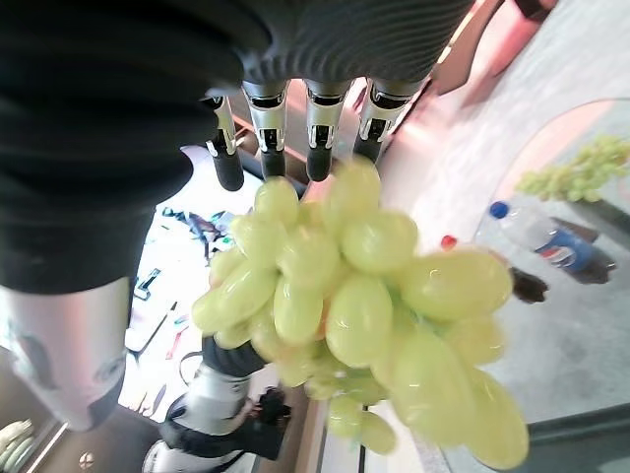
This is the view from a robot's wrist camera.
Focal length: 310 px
> Tell me by how much the spot at pixel (312, 141) is farther from the camera than the spot at pixel (506, 442). (Unit: centimeters)
5.5 cm
> Please tell me the depth of the spot at pixel (609, 352) as seen from the camera. (Unit: centimeters)
45.2 cm
> So how far away from us is the spot at pixel (383, 312) in this picture? (Unit: centimeters)
10.5 cm
> Work out how far the spot at pixel (202, 303) is from the camera's viewpoint. (Unit: centimeters)
14.5 cm
> Which is further off, the spot at pixel (381, 76) or the spot at pixel (550, 406)?
The spot at pixel (550, 406)
> How much is the distance from the spot at pixel (550, 406) to the spot at pixel (381, 76)? (Unit: centimeters)
62.7 cm
> Could you work out the distance between the spot at pixel (312, 141) and the spot at pixel (506, 442)? (Unit: centimeters)
14.3 cm
